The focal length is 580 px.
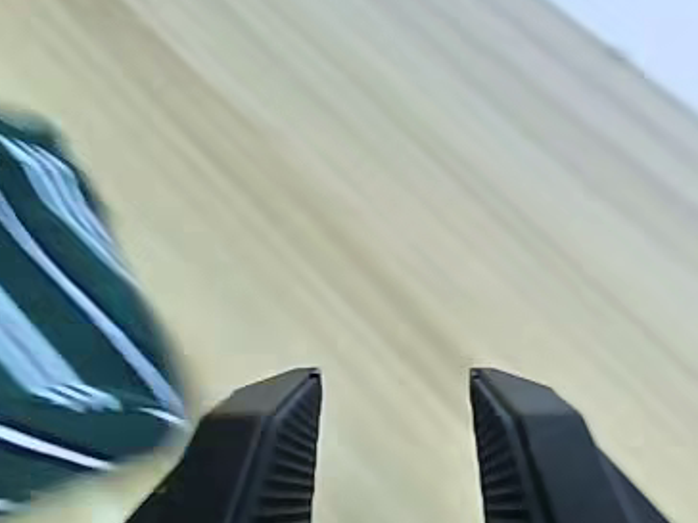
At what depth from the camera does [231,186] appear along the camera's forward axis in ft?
0.800

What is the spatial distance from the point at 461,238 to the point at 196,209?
120 mm

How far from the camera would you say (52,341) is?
0.163m

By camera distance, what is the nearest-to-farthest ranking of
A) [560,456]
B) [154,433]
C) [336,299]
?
[560,456] < [154,433] < [336,299]

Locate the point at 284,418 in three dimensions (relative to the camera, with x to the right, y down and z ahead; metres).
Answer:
(-0.009, 0.021, 0.077)

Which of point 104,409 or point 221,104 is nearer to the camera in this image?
point 104,409

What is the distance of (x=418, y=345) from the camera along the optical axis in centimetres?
21.3

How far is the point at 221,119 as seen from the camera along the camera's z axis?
0.900 feet

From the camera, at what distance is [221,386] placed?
171 millimetres

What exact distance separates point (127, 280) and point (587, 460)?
0.157 meters

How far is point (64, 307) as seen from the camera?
172 mm

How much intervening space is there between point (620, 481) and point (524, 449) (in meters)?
0.011

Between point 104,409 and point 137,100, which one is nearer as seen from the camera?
point 104,409

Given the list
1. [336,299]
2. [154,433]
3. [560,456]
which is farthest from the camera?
[336,299]

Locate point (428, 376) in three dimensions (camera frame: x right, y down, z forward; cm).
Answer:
(2.8, 4.1, 20.3)

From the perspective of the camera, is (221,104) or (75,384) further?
(221,104)

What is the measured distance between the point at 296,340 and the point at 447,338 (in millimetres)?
62

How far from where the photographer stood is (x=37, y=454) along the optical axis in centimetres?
14.0

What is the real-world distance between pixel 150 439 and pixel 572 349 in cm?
17.5

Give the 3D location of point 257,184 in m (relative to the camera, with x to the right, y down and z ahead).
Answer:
(-0.037, -0.031, 0.251)

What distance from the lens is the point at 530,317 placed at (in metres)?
0.250

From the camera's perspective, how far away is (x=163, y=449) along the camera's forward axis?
15.2cm
